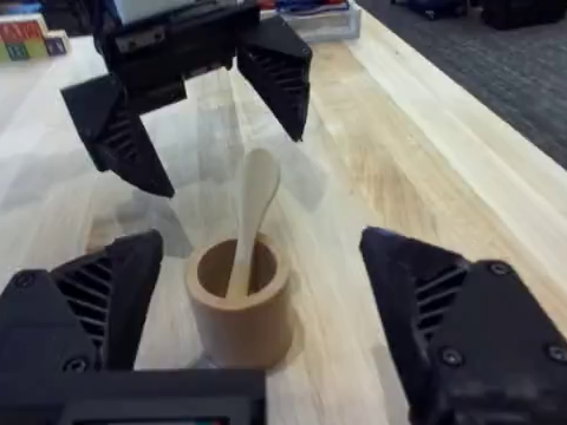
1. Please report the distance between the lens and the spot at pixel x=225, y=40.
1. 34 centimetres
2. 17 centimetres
1. 34 centimetres
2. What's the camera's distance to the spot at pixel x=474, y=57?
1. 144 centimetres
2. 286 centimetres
2. 286 centimetres
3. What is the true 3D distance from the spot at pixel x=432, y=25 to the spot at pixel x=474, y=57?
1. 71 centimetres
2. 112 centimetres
1. 71 centimetres
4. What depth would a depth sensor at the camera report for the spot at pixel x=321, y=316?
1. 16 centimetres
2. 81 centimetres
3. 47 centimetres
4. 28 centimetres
4. 28 centimetres
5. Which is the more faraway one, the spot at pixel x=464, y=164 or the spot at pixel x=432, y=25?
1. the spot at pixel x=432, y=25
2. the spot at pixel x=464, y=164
1. the spot at pixel x=432, y=25
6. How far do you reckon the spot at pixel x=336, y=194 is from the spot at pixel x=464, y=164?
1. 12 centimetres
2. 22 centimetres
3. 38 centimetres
1. 12 centimetres
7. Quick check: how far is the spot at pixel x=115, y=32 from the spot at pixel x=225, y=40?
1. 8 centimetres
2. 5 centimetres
1. 8 centimetres
